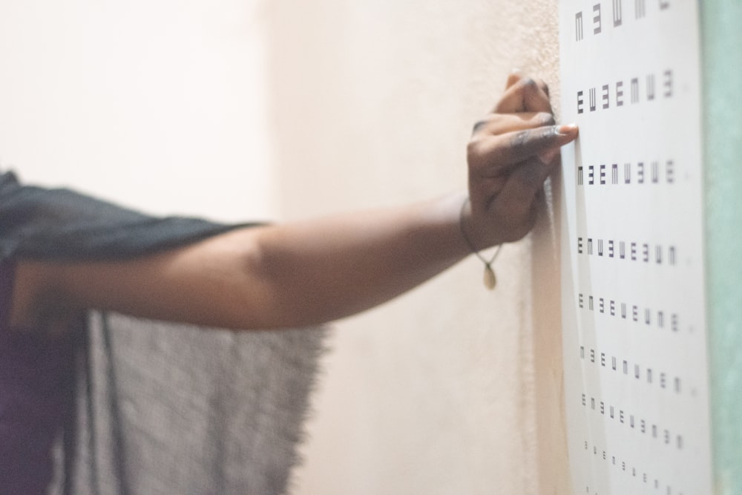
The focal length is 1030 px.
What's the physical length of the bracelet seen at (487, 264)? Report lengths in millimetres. 80 millimetres or so.
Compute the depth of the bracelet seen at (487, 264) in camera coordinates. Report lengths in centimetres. It's 90.6 centimetres away.
